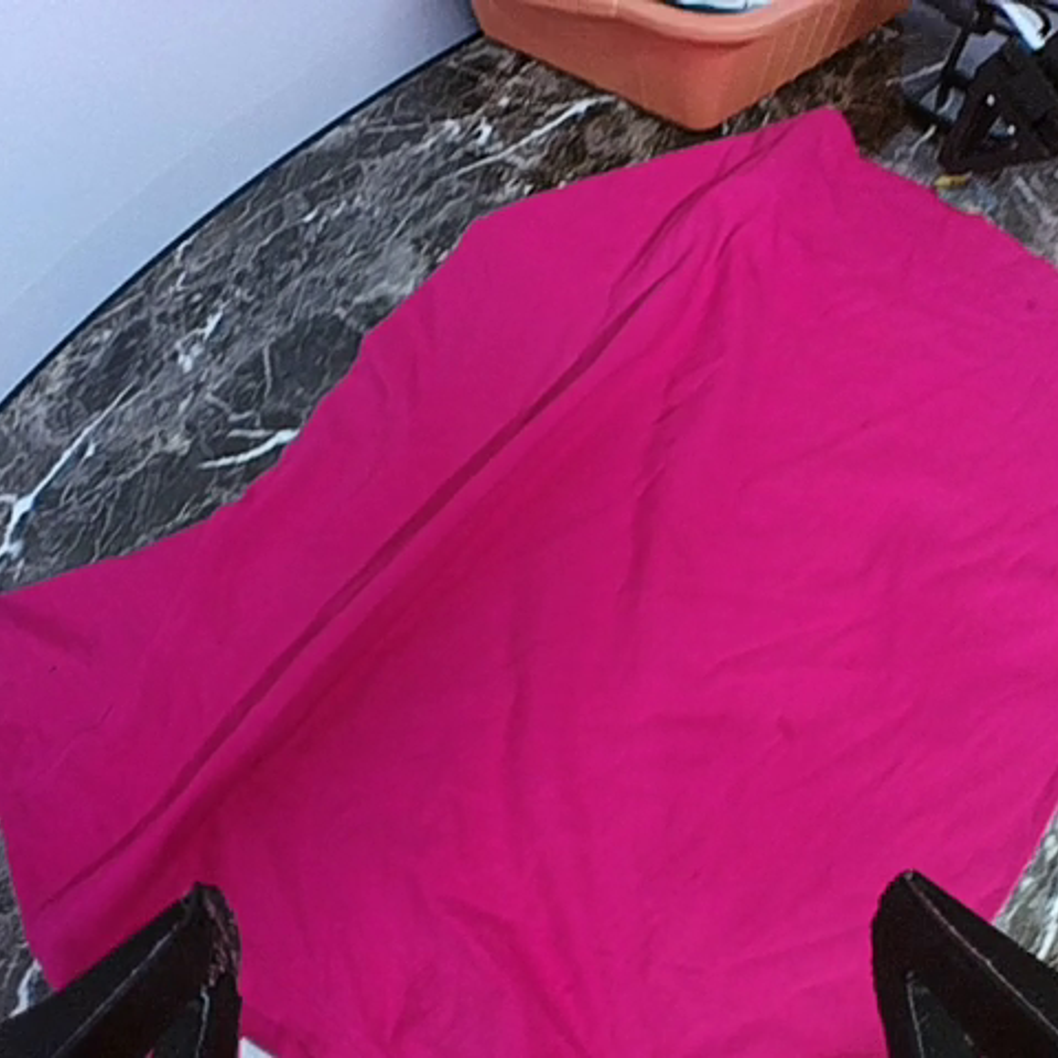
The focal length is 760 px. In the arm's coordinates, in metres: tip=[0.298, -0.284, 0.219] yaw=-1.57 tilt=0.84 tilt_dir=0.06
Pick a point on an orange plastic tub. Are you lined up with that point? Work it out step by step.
Orange plastic tub: at (695, 67)
Spot straight below the gripper: (595, 876)
Error right in the image ~ 0.080 m
Error up in the image ~ 0.406 m
Image right, in the arm's axes = (cos(yaw), sin(yaw)) = (cos(-1.57), sin(-1.57)) = (0.001, -1.000)
Image up, in the arm's axes = (-sin(yaw), cos(yaw)) = (1.000, 0.001)
Move = error right * image right + error up * image up = 0.080 * (0.001, -1.000) + 0.406 * (1.000, 0.001) = (0.406, -0.080) m
Goal = tip + move = (0.298, -0.284) + (0.406, -0.080) = (0.704, -0.364) m
Length of the move = sqrt(0.406**2 + (-0.080)**2) = 0.414 m
Lined up (within 0.02 m)? 0.414 >= 0.02, so no
